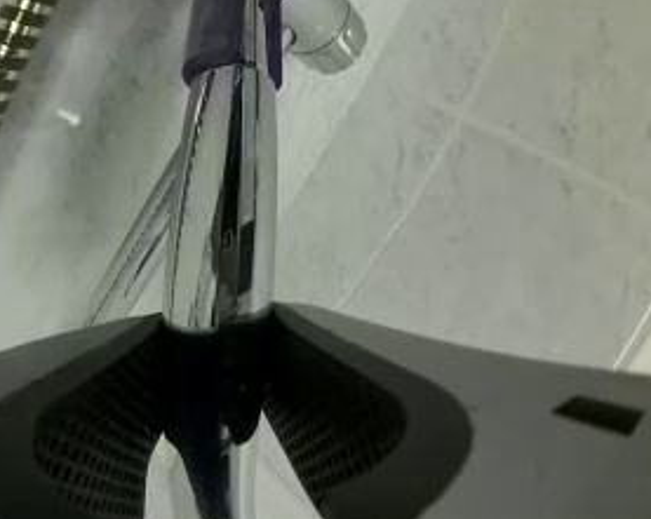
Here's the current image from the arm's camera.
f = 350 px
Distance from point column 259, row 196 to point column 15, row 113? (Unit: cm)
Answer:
12.5
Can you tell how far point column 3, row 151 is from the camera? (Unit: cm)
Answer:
11.8
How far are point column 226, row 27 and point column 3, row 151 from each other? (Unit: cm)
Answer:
12.7
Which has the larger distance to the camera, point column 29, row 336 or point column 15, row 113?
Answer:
point column 29, row 336
